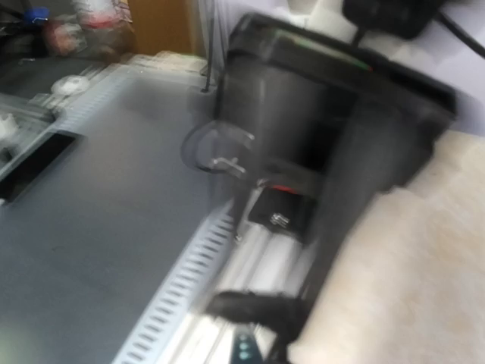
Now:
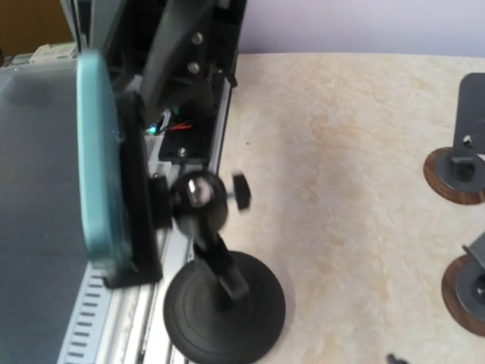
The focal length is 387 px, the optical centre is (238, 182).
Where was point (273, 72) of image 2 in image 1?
hidden
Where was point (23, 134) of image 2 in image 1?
[126, 147]
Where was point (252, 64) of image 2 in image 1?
hidden
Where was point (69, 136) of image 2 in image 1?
[172, 165]
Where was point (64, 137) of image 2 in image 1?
[167, 165]
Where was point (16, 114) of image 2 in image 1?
[126, 121]
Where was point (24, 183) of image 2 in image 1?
[111, 204]
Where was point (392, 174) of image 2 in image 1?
out of view
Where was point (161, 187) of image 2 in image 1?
moved
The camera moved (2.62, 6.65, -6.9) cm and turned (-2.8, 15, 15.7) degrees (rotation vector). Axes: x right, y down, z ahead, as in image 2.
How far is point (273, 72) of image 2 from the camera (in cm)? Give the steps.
Same point in image 1: hidden, so can't triangulate
Depth ≈ 62.2 cm
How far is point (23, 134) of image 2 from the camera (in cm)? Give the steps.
Same point in image 1: (126, 147)
Lens distortion: too large to triangulate
Depth ≈ 57.9 cm
